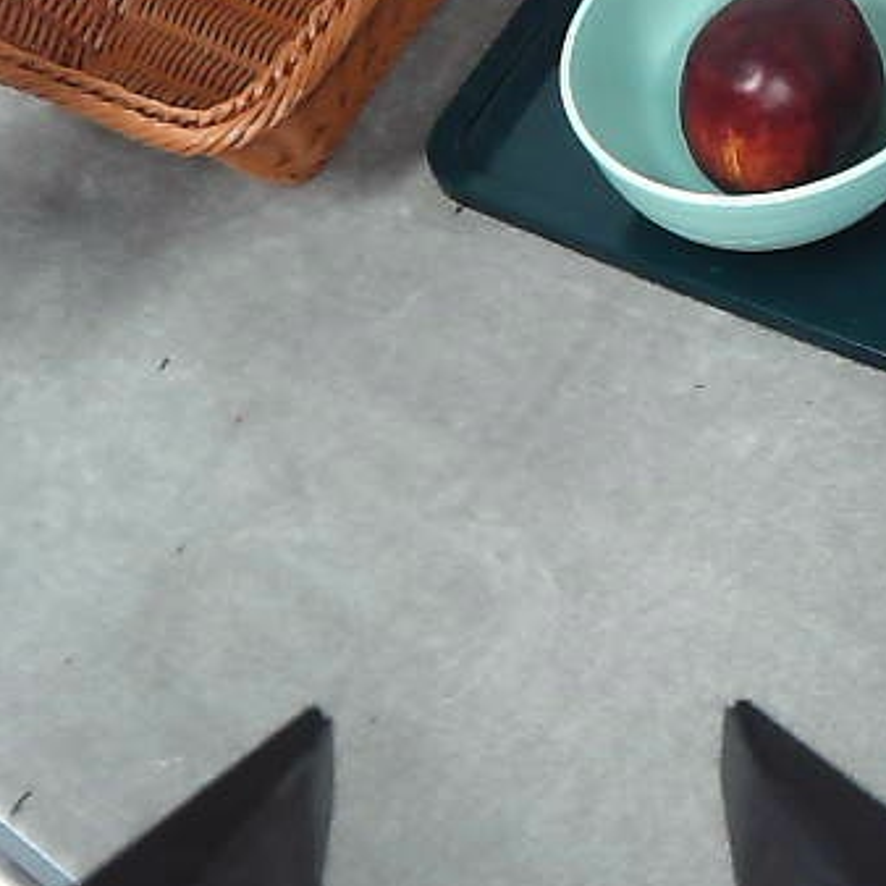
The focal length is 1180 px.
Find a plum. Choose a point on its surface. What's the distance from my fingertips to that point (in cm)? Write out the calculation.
Where the fingertips would meet: pixel (531, 744), depth ≈ 12.3 cm
Plum: pixel (782, 85), depth ≈ 34.6 cm
Forward = object depth - fingertip depth = 34.6 - 12.3 = 22.3 cm
Right of the fingertips ≈ 7.5 cm
Down from the fingertips ≈ -13.9 cm
Total distance = sqrt(forward^2 + right^2 + down^2) = sqrt(22.3^2 + 7.5^2 + (-13.9)^2) = 27.3 cm
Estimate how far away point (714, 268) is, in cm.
38.7
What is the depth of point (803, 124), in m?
0.35
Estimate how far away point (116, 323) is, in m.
0.45
